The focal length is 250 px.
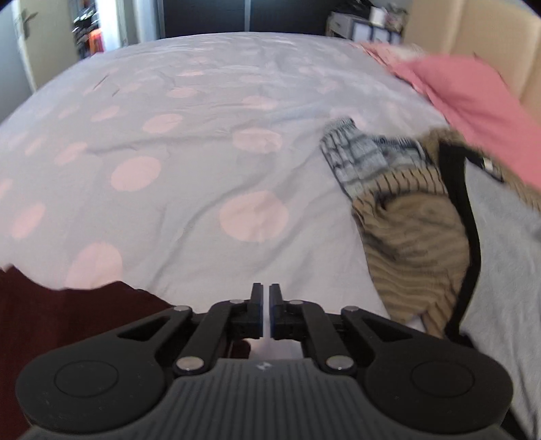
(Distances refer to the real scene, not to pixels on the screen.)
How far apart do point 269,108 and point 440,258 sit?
37.1cm

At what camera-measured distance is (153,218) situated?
261 millimetres

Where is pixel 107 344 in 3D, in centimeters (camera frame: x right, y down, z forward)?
(-4.5, 3.4, 5.3)

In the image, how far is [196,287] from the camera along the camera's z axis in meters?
0.215

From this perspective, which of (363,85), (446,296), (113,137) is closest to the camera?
(446,296)

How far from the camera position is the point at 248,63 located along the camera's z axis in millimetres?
632

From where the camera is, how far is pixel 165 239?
24.5 cm

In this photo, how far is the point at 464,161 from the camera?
0.800 feet

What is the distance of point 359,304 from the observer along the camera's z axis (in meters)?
0.213

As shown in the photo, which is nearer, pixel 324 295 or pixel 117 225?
pixel 324 295

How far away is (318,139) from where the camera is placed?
0.373 meters

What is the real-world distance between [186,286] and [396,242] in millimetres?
199

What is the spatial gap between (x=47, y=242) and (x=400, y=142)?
49.6 cm

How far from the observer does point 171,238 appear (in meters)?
0.246

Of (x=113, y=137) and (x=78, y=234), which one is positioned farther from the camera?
(x=113, y=137)

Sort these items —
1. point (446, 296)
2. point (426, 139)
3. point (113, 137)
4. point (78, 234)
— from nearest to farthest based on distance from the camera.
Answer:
point (446, 296) → point (78, 234) → point (426, 139) → point (113, 137)

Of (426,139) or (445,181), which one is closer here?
(445,181)

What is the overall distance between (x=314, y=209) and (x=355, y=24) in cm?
149.3

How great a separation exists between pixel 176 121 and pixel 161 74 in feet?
1.106

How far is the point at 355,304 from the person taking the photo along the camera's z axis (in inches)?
8.39

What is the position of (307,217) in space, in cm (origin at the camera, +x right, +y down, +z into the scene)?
(4.0, -0.3, 27.4)

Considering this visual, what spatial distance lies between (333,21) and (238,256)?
1.962 m

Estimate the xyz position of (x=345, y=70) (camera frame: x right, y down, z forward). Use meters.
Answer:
(0.231, -0.458, 0.659)
